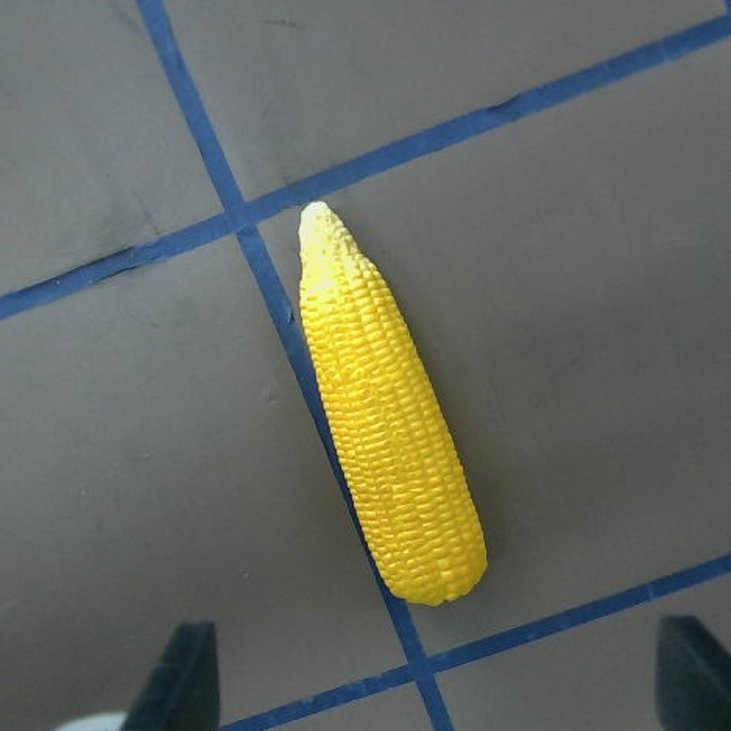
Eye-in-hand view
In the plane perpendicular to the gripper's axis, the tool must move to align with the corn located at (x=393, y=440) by 0.5 cm to the left and 1.6 cm up.
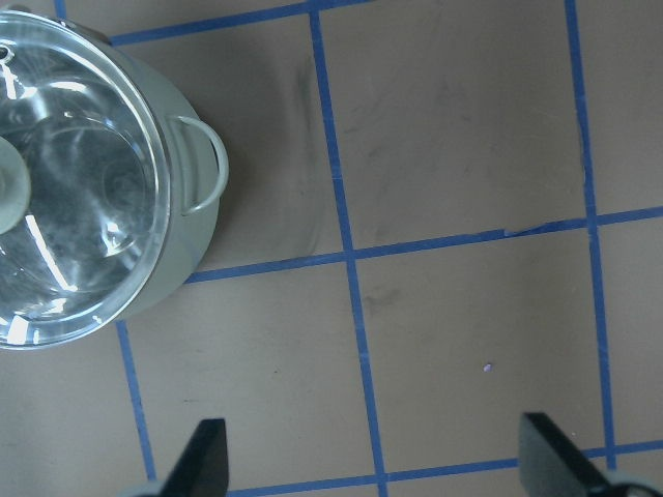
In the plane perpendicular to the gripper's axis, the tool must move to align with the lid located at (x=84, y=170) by 24.1 cm to the left and 10.4 cm up.
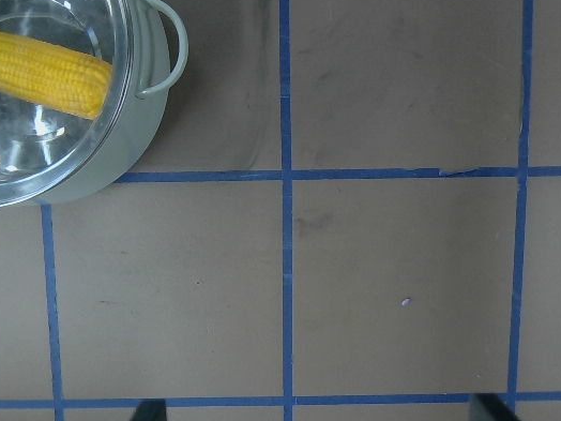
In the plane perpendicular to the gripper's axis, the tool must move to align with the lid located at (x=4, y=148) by 26.0 cm to the left and 10.0 cm up.
